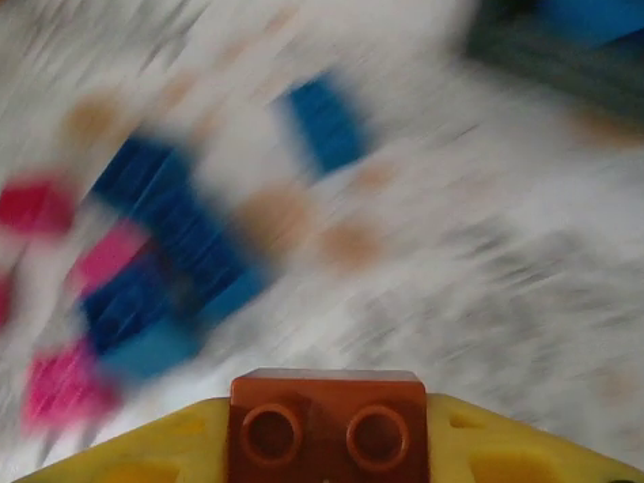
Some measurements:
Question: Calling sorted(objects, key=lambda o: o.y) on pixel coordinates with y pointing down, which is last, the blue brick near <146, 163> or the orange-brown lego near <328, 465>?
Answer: the orange-brown lego

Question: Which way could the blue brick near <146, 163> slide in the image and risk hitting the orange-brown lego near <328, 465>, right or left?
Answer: right

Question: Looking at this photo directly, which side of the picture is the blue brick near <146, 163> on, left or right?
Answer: left

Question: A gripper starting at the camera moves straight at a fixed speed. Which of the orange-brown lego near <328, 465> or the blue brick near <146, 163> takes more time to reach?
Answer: the blue brick

